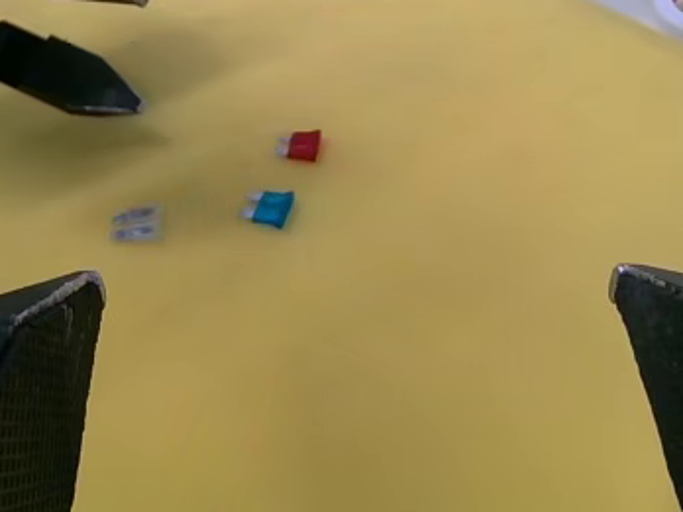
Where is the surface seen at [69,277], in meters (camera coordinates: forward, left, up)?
(0.095, 0.034, -0.003)

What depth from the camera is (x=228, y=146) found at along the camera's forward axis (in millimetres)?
312

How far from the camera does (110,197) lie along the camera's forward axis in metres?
0.287

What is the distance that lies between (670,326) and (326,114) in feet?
0.828

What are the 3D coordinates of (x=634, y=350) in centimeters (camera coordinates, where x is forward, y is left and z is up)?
(10.3, -3.8, -1.2)

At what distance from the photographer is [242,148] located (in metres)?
0.312

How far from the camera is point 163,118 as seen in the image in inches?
12.68

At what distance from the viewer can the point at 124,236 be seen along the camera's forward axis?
0.899 feet

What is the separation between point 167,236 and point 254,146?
0.060 metres

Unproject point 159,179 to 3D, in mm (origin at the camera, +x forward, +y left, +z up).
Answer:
(296, 71, 30)

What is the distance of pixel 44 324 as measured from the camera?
7.8 centimetres

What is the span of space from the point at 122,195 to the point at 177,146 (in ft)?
0.114

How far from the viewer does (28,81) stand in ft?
0.987

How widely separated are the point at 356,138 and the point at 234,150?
51 mm

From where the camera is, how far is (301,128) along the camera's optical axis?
1.061 ft

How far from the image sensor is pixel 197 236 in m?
0.277
